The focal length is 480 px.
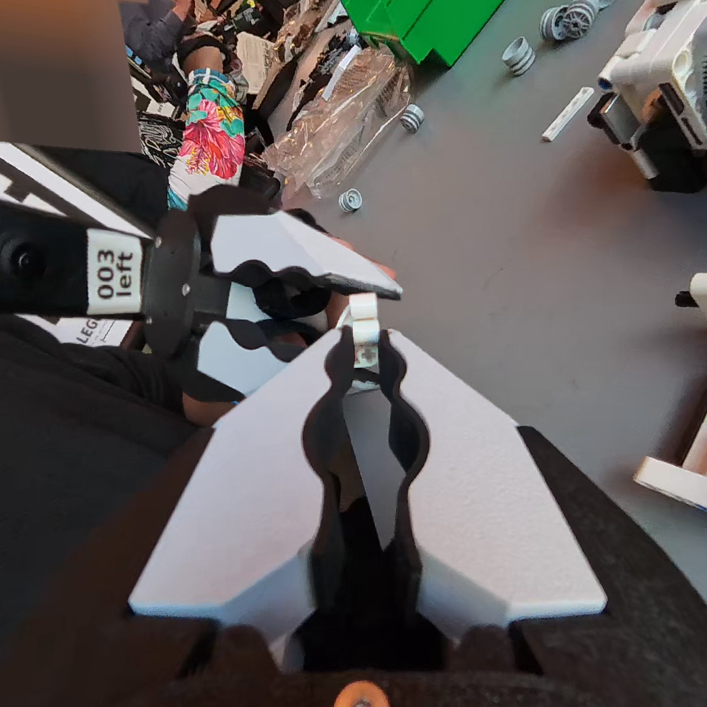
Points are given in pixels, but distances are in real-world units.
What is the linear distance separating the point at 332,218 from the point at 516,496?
1.494ft

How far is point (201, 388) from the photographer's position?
0.714 feet

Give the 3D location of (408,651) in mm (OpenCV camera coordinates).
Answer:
(23, 122, 186)

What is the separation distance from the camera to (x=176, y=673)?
0.180 ft

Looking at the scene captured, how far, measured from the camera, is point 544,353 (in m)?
0.21

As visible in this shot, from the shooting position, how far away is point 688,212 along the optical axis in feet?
0.61

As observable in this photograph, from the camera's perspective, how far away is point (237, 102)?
0.93m

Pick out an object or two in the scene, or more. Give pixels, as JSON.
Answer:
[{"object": "small white connector", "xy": [363, 331]}]

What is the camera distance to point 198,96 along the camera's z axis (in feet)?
2.78

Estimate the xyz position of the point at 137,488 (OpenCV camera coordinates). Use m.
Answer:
(-0.135, 0.086, 0.300)

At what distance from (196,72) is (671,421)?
92.3 cm

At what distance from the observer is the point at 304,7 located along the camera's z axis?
4.570 ft

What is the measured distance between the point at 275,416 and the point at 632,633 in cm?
6.9

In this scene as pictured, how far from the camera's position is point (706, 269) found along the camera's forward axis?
17.0 centimetres

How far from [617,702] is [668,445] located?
0.12m
